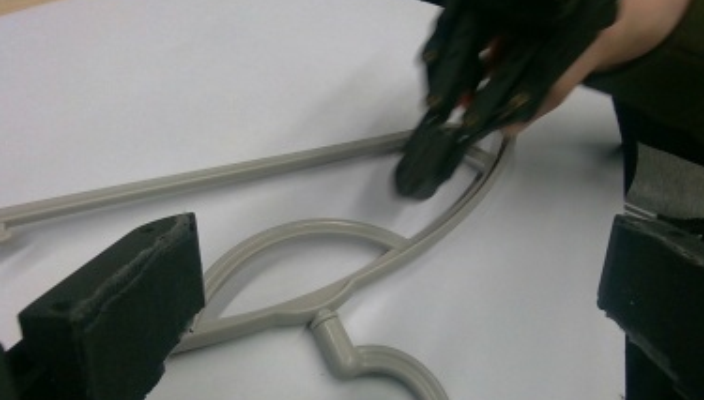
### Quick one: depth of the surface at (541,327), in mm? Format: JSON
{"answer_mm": 211}

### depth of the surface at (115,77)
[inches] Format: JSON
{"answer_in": 12.0}

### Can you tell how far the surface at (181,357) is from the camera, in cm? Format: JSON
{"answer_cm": 17.5}

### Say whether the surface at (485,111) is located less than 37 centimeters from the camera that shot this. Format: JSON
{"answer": true}

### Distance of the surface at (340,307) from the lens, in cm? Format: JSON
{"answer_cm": 20.3}

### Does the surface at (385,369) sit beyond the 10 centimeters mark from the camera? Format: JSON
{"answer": true}

